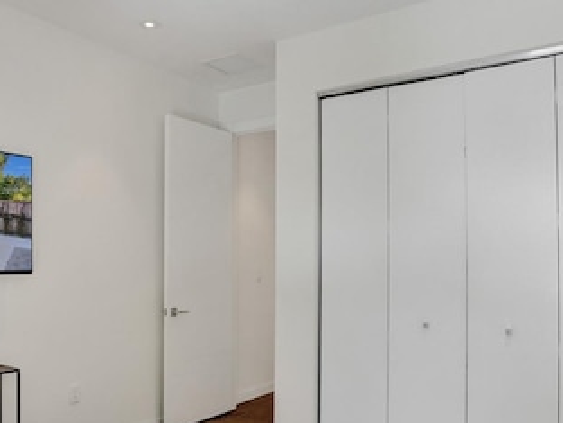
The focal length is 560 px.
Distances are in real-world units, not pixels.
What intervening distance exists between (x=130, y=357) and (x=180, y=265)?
2.56 ft

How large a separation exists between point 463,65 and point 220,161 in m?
1.99

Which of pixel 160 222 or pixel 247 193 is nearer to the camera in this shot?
pixel 160 222

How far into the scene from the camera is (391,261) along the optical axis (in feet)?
11.4

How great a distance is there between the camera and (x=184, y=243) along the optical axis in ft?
13.9

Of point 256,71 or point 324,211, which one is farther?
point 256,71

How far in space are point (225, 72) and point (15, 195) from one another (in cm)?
200

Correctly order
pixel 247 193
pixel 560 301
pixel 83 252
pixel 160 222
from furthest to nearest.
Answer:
pixel 247 193 → pixel 160 222 → pixel 83 252 → pixel 560 301

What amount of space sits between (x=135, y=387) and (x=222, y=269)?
122cm

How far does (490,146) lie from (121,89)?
240 centimetres

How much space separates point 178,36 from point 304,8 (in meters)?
0.85

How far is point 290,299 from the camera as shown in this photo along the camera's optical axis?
12.2ft

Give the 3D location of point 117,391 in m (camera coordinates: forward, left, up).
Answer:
(3.75, 1.16, -1.27)

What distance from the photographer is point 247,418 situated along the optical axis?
456 centimetres

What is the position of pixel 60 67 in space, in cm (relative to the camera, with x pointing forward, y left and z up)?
(352, 142, 91)

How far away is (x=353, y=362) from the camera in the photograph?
354 centimetres

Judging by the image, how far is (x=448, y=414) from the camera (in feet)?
10.6

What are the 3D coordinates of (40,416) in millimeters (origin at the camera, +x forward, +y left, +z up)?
(3192, 1485, -1264)

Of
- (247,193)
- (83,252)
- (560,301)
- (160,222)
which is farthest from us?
(247,193)

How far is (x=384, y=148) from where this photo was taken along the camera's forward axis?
3578 mm

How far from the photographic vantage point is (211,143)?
4.55m

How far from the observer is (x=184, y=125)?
169 inches
